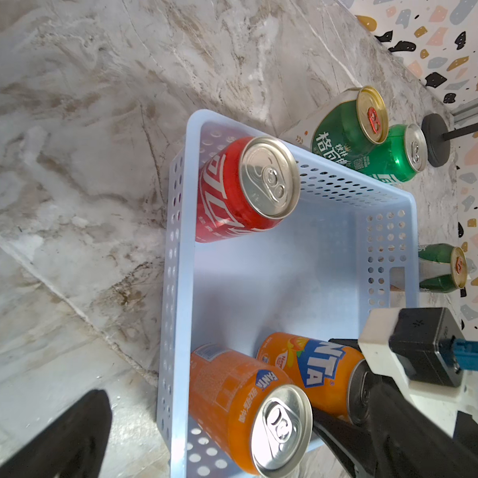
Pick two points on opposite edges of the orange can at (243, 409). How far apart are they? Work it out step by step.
Physical size ≈ 6.5 cm
Endpoints: (213, 439), (284, 371)
Size in pixels = √((284 - 213)² + (439 - 371)²) = 98 px
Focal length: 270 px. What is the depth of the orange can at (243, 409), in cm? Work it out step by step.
Distance = focal length × physical size / size in pixels = 270 × 6.5 / 98 = 17.9 cm
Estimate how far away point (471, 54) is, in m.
0.557
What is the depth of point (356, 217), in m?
0.417
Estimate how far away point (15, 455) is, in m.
0.065
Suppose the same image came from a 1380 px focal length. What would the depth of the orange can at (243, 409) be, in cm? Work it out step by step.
Distance = focal length × physical size / size in pixels = 1380 × 6.5 / 98 = 91.5 cm
